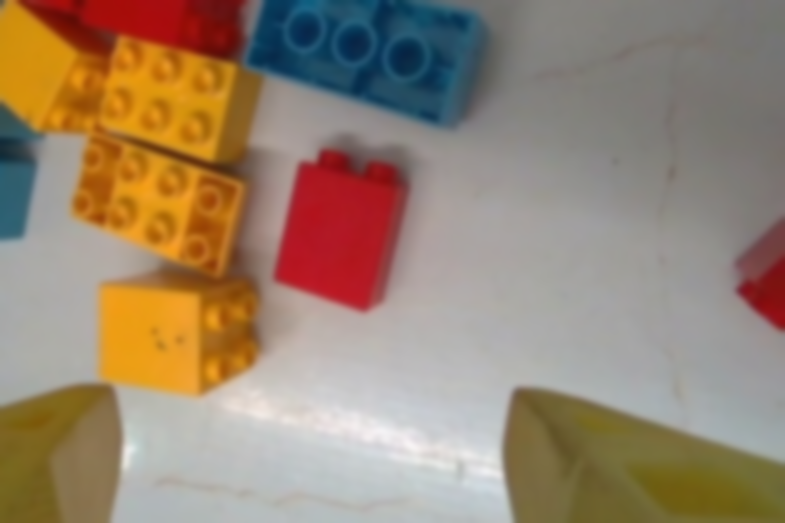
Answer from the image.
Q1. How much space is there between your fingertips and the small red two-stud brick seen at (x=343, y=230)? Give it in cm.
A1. About 11.1 cm straight-line.

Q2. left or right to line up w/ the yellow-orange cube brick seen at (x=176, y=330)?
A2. Easy: left.

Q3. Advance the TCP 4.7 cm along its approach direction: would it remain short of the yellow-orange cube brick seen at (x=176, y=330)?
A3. Yep.

